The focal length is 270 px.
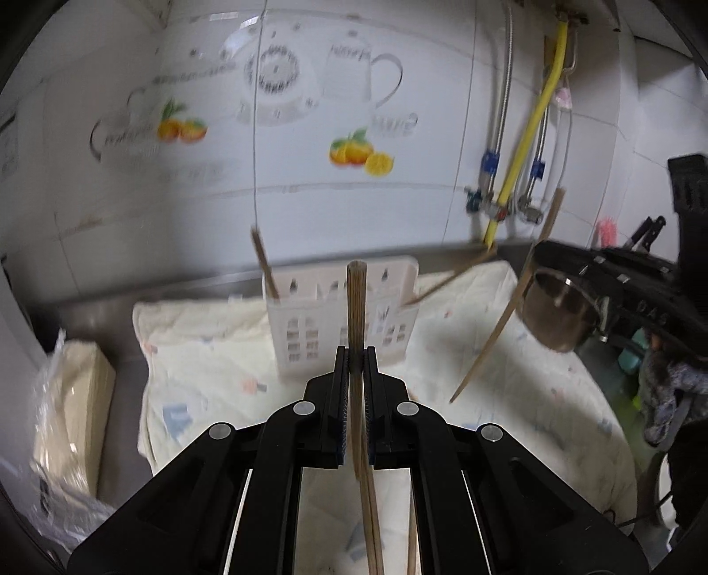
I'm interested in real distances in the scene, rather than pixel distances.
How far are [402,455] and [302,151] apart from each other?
348mm

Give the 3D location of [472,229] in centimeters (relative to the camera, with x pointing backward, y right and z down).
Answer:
(-51.5, 23.6, -11.6)

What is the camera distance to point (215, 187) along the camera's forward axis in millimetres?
300

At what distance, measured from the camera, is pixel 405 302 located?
0.38 meters

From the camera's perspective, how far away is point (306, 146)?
12.49 inches

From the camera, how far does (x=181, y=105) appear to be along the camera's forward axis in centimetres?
22.0

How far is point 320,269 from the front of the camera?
13.11 inches

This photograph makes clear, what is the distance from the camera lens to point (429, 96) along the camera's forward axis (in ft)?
1.08

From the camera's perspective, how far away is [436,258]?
0.48 m

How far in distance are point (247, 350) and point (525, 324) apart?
52.3 centimetres

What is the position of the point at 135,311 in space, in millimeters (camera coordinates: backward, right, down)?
(-284, -305, 35)

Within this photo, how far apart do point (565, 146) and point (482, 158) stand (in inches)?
11.13

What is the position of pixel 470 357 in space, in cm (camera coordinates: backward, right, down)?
(-41.3, 18.8, 11.9)

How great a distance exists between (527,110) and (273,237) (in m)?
0.56

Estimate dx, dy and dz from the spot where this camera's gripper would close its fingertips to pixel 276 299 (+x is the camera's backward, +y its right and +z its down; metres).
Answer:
(-0.137, -0.081, -0.021)

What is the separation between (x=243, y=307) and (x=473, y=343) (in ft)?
1.24

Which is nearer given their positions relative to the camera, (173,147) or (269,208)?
(173,147)

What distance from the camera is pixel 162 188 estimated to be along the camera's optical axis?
266 mm

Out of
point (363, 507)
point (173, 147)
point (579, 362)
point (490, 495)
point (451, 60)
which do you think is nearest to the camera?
point (490, 495)

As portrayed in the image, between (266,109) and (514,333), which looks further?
(514,333)

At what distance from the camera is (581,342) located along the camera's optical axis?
1.320 feet

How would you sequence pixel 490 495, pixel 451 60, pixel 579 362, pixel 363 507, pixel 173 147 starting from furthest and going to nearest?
pixel 579 362 > pixel 451 60 > pixel 173 147 > pixel 363 507 > pixel 490 495

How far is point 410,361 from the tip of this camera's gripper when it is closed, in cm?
29.5

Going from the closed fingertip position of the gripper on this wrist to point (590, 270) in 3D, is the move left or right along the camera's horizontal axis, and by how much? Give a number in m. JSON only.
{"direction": "right", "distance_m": 0.145}

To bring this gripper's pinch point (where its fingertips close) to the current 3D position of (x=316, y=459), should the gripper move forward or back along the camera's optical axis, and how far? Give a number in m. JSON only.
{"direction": "back", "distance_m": 0.065}

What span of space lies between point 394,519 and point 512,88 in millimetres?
692
